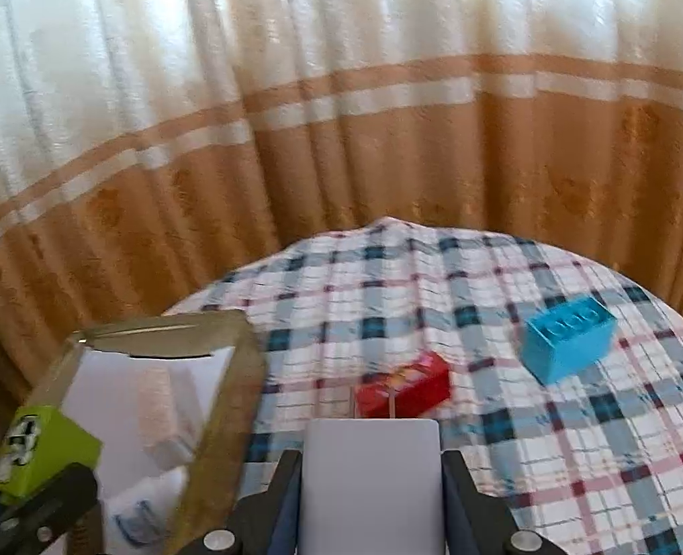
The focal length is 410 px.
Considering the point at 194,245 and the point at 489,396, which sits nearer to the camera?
the point at 489,396

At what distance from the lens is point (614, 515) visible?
0.532ft

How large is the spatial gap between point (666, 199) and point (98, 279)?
104.3cm

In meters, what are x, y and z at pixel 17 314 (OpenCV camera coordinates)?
(-0.785, 0.043, 0.770)

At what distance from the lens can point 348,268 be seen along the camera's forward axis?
40.7cm

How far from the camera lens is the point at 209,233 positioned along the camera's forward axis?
68.2 centimetres

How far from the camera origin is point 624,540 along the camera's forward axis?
148 millimetres

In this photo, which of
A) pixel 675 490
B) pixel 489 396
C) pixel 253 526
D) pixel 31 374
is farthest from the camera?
pixel 31 374

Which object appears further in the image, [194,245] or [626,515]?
[194,245]

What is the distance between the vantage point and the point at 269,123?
22.50 inches

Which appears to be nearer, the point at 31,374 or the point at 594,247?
the point at 594,247

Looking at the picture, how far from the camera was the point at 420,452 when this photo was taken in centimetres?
10.2

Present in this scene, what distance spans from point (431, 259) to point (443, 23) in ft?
1.018

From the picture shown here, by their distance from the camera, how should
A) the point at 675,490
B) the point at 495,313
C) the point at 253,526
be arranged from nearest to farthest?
1. the point at 253,526
2. the point at 675,490
3. the point at 495,313

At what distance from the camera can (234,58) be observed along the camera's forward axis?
52.3 centimetres

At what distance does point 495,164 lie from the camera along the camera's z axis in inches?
22.87

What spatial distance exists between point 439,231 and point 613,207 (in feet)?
1.489

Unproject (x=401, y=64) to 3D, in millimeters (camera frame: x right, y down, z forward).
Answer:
(74, -293, 502)

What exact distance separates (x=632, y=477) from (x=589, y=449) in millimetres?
35

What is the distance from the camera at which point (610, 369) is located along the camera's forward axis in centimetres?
24.8

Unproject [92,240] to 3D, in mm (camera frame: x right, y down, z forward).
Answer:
(-449, -86, 651)

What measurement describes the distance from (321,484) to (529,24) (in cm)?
59.8

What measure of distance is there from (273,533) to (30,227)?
2.762 feet
